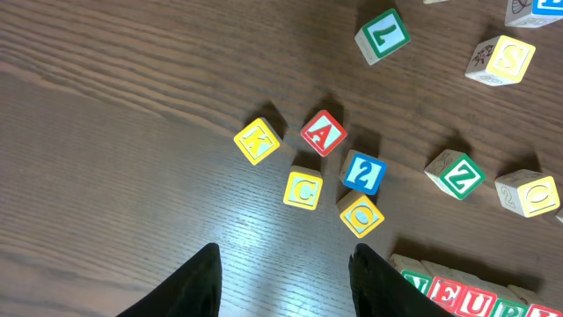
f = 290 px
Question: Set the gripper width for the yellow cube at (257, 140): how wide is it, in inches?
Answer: 1.3 inches

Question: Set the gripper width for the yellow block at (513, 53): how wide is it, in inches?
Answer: 1.2 inches

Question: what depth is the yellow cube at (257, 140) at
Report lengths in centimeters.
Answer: 24.5 centimeters

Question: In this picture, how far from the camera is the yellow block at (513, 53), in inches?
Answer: 8.8 inches

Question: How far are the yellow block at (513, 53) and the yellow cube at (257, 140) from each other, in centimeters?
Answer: 21.7 centimeters

